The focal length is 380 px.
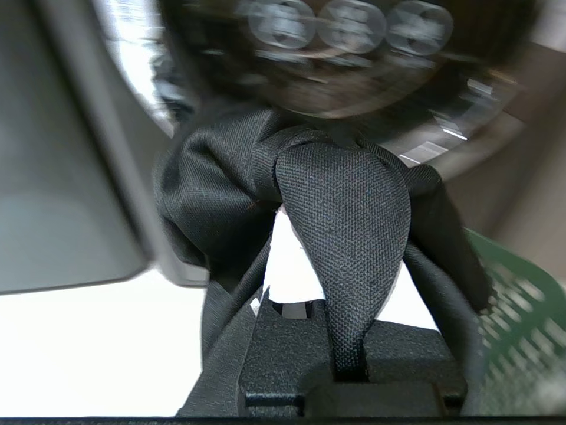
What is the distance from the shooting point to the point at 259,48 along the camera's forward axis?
1.398 ft

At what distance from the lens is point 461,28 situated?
1.342 ft

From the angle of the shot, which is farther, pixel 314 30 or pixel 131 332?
pixel 131 332

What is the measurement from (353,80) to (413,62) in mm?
71

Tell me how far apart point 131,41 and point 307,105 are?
0.21 meters

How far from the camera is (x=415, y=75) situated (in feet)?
1.46

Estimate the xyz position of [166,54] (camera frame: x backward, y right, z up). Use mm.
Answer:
(-426, -129, 175)

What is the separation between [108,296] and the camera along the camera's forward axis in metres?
0.82

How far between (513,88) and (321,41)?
0.805 ft

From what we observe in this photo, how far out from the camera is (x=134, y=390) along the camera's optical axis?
69.5 cm

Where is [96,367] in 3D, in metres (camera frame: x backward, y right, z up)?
(-0.724, -0.349, -0.290)

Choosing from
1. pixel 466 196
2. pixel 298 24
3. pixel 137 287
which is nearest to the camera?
pixel 298 24

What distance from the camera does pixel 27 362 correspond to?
730 mm

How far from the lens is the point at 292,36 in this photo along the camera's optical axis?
417 millimetres

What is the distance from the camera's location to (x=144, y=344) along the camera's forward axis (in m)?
0.75

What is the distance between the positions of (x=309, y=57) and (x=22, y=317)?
772 mm

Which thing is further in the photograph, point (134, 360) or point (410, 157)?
point (134, 360)

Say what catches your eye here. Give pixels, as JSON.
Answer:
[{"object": "black clothes", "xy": [341, 200]}, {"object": "dark green laundry basket", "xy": [524, 319]}]
